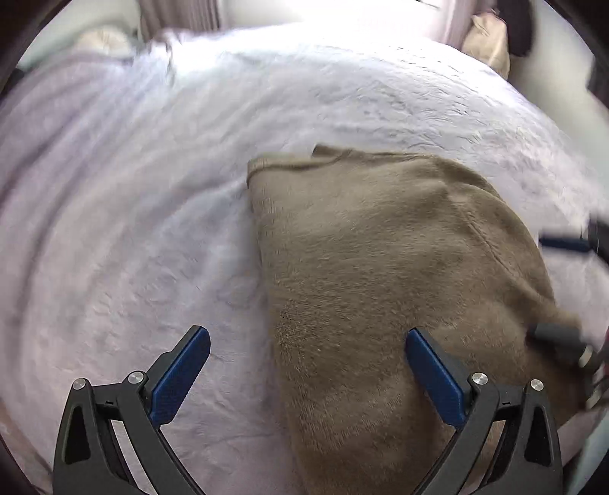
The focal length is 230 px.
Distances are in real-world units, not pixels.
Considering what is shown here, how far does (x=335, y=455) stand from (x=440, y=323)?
8.4cm

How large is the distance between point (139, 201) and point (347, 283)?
224 millimetres

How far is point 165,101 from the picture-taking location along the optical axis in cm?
35.0

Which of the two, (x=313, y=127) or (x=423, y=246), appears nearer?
(x=423, y=246)

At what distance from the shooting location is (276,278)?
12.8 cm

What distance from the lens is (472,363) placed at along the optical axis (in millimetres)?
91

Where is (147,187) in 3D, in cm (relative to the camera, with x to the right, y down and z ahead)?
(-17.4, -7.9, 20.8)

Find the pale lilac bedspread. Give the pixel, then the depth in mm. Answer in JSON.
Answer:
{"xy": [133, 228], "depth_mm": 180}

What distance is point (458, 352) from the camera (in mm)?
96

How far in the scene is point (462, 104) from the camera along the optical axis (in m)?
0.32

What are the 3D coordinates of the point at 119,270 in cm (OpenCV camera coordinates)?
(-16.2, 0.9, 15.7)

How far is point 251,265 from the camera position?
16.5 cm

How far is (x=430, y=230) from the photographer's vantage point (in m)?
0.14

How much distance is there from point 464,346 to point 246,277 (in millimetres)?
144

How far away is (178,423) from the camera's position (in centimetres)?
10.5

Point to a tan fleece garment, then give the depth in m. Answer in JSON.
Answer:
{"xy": [380, 266], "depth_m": 0.122}

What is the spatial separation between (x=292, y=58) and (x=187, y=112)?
12.79 inches

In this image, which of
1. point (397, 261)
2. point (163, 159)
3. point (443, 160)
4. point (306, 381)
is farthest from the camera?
point (163, 159)

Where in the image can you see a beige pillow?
(491, 41)

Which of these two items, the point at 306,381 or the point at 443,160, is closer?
the point at 306,381
